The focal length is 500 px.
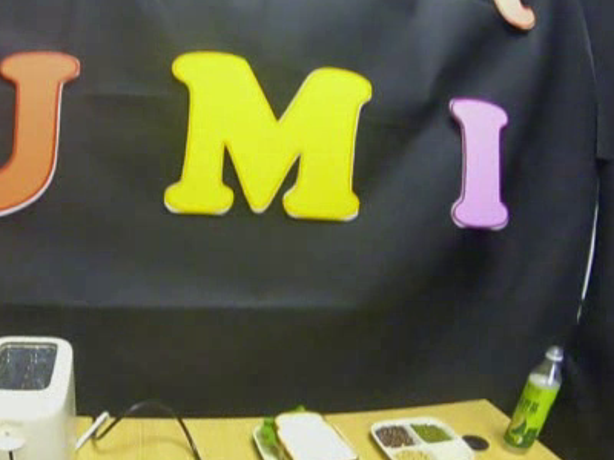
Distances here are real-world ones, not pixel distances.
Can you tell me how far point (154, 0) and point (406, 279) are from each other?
80.0cm

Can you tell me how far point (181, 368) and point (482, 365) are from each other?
2.564 feet

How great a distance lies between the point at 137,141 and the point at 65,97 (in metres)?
0.15

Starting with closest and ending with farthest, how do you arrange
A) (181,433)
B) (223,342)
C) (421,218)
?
1. (181,433)
2. (223,342)
3. (421,218)

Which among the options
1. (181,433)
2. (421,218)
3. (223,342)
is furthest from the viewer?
(421,218)

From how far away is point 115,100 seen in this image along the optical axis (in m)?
0.77

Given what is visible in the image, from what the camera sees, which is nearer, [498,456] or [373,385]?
[498,456]

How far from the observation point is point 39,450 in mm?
443

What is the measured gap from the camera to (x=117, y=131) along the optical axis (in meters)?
0.78

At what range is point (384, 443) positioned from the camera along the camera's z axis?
2.340ft

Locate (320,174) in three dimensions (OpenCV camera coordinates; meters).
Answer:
(0.028, -0.119, 0.926)

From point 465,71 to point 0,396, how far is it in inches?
44.77

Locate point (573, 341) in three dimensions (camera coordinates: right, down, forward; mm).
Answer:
(609, 238, 950)

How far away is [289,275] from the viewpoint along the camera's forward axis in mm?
928

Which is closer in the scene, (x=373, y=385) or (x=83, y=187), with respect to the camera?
(x=83, y=187)

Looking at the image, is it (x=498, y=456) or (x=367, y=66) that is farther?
(x=367, y=66)

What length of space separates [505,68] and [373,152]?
0.46 meters

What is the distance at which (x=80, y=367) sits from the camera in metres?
0.76

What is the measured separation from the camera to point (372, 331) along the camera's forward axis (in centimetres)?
103.0

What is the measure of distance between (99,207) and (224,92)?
0.32 meters

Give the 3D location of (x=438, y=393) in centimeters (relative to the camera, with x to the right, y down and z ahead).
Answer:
(35.0, 43.8, 114.2)

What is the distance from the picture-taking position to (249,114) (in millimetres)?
862

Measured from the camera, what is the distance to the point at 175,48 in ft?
2.65
